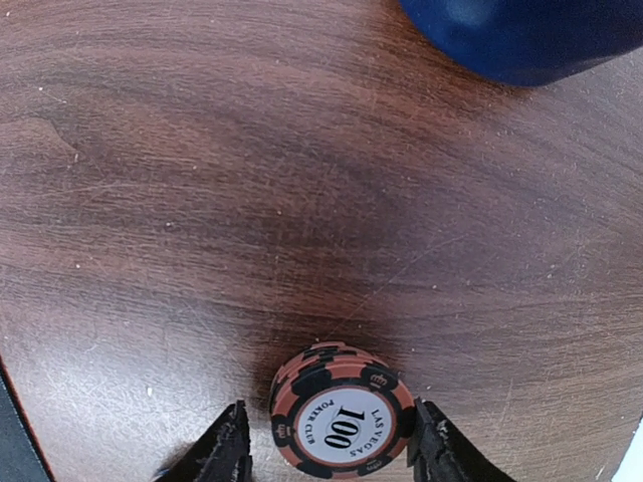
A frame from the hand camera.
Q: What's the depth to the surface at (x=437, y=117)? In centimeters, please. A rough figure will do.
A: 10 cm.
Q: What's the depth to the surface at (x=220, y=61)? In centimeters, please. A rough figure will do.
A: 9 cm.
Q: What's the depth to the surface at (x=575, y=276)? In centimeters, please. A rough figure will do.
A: 11 cm.
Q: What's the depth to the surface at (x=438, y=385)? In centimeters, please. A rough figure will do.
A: 10 cm.
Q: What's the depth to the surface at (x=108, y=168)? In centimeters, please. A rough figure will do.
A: 9 cm.
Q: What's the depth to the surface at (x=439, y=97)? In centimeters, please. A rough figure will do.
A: 10 cm.
